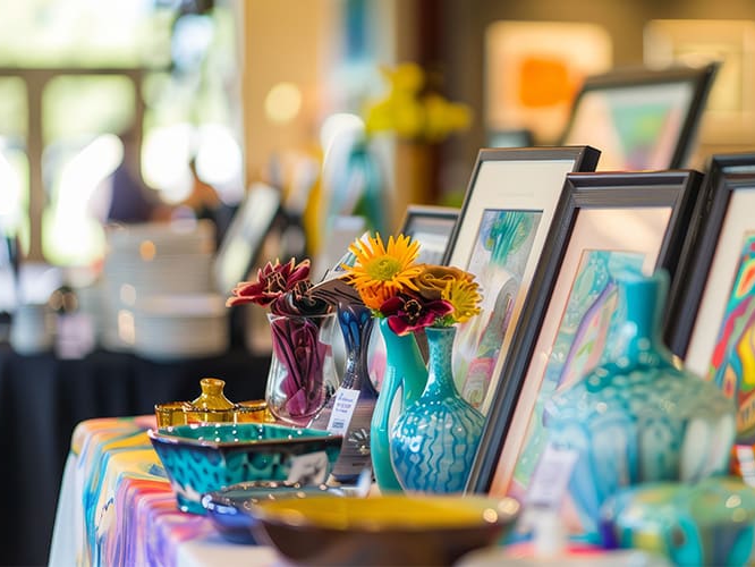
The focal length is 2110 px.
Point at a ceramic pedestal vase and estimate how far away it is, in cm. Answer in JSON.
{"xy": [637, 413], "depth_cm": 180.0}
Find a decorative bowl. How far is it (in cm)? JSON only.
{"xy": [240, 457], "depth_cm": 211.3}
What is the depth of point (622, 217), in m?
2.10
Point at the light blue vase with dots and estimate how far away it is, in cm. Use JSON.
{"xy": [437, 428], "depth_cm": 213.5}
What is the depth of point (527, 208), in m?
2.32
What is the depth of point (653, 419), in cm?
179.6
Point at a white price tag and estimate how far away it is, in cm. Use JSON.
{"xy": [551, 477], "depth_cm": 183.7}
